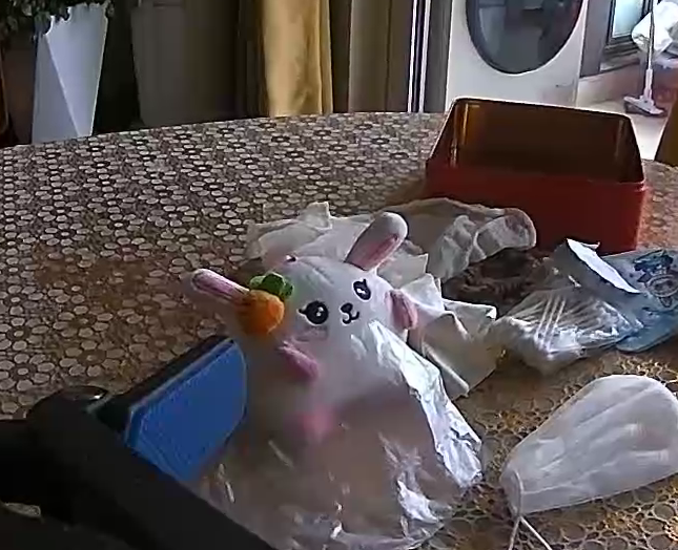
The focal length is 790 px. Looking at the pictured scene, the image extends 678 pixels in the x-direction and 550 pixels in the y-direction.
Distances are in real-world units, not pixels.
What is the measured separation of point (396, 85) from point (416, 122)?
1065mm

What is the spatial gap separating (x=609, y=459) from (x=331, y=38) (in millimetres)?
1632

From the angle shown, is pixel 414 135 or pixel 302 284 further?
pixel 414 135

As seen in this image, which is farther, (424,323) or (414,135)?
(414,135)

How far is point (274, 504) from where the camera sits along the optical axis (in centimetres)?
38.4

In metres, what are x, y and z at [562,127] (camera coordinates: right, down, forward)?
(0.219, -0.144, 0.746)

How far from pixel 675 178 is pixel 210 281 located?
0.53 m

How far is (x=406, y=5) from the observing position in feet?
5.84

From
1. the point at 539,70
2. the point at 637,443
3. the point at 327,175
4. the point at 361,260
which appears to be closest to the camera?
the point at 637,443

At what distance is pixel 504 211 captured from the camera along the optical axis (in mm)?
597

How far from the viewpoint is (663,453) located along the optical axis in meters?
0.39

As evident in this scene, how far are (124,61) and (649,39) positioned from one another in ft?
6.01

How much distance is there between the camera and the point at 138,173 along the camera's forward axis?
2.466 feet

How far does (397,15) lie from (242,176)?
1.20 m

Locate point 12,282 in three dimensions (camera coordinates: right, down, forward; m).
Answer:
(-0.253, 0.013, 0.574)

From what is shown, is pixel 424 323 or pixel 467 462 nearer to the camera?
pixel 467 462

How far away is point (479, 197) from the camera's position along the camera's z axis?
0.62 metres

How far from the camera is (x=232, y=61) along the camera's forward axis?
1.92 meters

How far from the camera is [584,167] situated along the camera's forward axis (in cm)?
75.8

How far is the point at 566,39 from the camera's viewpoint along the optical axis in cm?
225.5

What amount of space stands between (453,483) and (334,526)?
0.214 feet

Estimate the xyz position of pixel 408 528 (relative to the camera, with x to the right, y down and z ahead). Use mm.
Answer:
(30, 124, 371)

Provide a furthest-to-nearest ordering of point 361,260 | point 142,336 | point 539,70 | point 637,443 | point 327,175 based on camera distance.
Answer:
point 539,70
point 327,175
point 142,336
point 361,260
point 637,443
